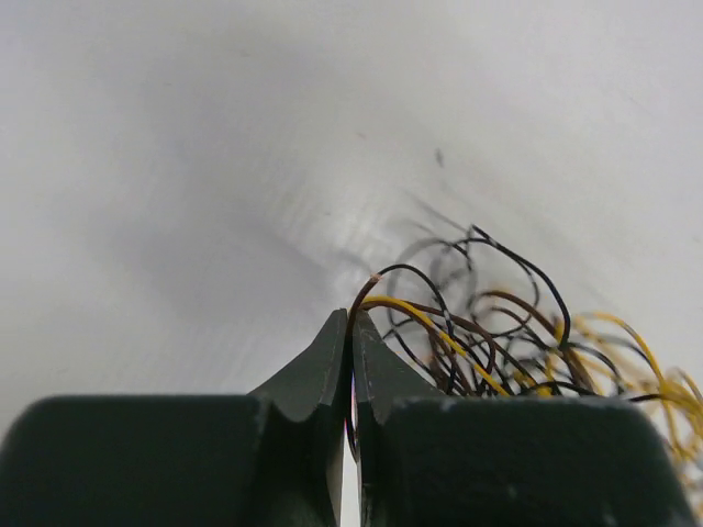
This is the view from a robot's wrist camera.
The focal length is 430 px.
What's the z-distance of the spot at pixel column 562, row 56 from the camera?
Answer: roughly 17.6 cm
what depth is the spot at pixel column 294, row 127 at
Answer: roughly 16.8 cm
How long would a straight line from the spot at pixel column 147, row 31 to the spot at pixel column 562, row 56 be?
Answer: roughly 16.4 cm
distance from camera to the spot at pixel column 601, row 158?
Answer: roughly 18.7 cm
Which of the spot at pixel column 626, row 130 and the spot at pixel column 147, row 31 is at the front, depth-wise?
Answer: the spot at pixel column 147, row 31
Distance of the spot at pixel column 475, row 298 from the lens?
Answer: roughly 19.2 cm
